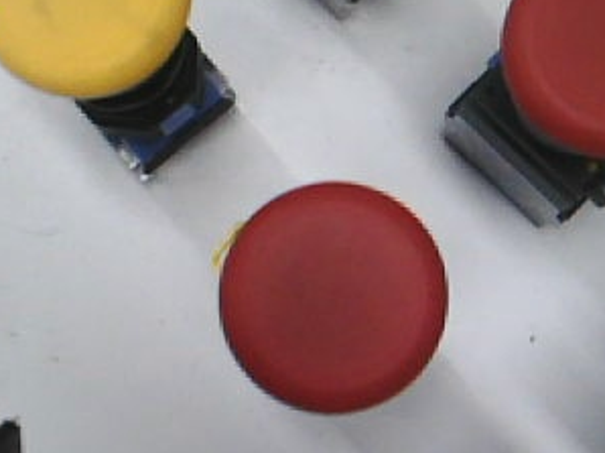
[INFO] camera range to the red button @ 331,297: 6.5 inches
[INFO] the red button @ 331,297_width: 1.5 inches
